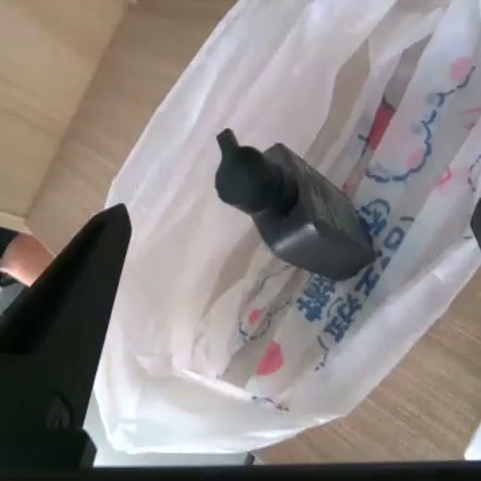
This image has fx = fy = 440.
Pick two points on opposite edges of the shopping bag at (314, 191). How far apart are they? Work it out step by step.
True span ≈ 20.0 cm
Edges: (173, 88), (454, 294)
Span in pixels = sqrt((454 - 173)^2 + (294 - 88)^2) = 348 px
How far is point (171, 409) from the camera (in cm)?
26.9
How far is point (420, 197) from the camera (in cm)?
30.3
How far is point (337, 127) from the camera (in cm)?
34.5
